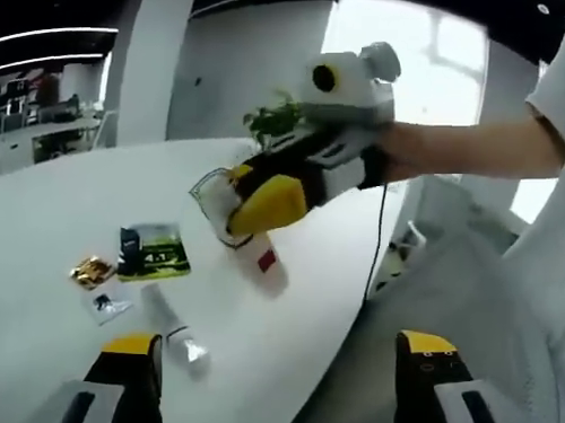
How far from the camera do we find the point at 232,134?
300.8 centimetres

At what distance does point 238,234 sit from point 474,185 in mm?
2525

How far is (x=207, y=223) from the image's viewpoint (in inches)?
19.14

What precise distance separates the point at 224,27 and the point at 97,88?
3.428 m

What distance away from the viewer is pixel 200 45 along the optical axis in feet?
9.363

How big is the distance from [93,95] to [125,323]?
5921 millimetres

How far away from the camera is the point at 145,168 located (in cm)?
72.4

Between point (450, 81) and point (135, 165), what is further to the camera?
point (450, 81)

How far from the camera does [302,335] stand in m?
0.281

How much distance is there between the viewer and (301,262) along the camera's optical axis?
1.429 ft

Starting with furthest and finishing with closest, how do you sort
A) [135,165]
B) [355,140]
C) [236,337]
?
1. [135,165]
2. [236,337]
3. [355,140]

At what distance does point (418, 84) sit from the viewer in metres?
1.886

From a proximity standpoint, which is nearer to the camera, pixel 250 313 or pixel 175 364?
pixel 175 364

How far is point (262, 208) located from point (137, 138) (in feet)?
9.971

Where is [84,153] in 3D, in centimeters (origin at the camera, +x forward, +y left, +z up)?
(78.3, 88.7, 28.1)

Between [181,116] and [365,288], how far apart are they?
3737 mm

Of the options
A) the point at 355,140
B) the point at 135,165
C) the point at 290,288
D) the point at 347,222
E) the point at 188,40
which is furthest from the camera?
the point at 188,40

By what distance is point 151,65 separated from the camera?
84.69 inches

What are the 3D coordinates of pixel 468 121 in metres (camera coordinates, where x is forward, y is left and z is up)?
(1.722, -1.841, 0.935)

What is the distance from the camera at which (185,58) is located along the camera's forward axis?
9.877 ft

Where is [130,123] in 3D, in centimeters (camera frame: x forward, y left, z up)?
(228.0, 177.3, 107.5)

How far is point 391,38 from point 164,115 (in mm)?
2834

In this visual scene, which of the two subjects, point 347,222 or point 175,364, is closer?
point 175,364
